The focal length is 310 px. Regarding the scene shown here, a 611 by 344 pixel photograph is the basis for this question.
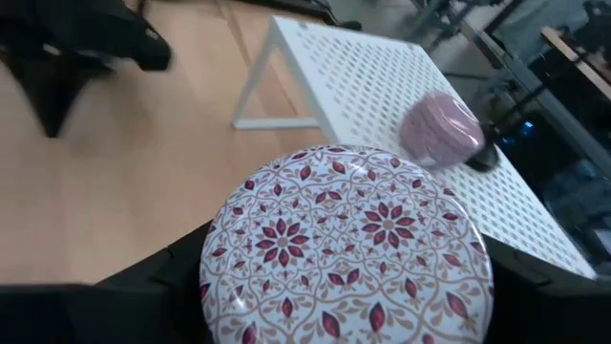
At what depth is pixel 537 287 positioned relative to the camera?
0.191 ft

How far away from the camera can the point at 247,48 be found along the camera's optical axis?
0.494m

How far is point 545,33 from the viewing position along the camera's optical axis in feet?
7.809

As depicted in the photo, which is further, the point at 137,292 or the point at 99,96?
the point at 99,96

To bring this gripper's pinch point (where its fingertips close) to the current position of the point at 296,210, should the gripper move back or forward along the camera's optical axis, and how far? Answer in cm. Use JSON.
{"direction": "back", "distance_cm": 3.8}

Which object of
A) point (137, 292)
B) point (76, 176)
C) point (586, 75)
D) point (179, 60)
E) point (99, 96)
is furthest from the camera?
point (586, 75)

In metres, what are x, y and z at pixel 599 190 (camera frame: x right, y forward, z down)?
(2.196, 2.288, 0.158)

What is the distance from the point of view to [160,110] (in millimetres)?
356

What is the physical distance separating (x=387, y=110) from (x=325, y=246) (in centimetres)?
24.1

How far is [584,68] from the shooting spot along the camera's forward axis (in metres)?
2.286

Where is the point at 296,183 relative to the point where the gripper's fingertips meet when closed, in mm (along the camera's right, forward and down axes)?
(-12, -34, -15)

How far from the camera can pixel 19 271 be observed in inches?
8.81

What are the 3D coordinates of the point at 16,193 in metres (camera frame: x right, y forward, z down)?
(-0.233, 0.249, 0.020)

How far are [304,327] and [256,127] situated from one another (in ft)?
1.202

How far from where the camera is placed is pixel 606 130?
225.9cm

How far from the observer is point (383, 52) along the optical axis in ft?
1.145

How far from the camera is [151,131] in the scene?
0.336 metres

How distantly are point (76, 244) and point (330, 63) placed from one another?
263 millimetres

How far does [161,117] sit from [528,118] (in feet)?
9.719

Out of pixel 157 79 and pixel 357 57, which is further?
pixel 157 79

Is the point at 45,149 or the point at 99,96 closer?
the point at 45,149

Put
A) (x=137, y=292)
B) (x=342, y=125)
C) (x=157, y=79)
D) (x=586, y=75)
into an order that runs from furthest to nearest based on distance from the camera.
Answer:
(x=586, y=75) > (x=157, y=79) > (x=342, y=125) > (x=137, y=292)

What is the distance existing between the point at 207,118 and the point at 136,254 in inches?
7.15

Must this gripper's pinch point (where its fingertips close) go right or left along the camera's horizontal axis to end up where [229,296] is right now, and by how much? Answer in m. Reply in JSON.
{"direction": "left", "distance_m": 0.025}

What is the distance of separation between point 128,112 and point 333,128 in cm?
23.9

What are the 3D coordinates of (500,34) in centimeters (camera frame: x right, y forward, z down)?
(267.9, 418.1, -183.1)

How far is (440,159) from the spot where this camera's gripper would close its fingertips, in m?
0.167
